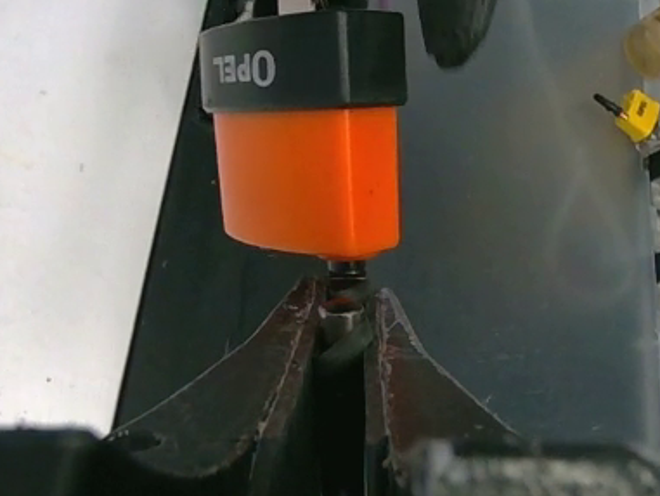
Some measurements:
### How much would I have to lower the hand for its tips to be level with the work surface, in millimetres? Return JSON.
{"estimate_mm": 371}

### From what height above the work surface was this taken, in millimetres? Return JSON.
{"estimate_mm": 499}

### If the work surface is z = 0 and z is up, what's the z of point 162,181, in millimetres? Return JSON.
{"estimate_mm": 0}

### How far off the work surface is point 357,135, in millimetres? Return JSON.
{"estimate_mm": 400}

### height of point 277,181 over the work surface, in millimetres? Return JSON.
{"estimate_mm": 385}

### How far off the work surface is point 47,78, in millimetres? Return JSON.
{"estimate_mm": 0}

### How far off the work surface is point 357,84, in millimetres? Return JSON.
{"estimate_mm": 404}

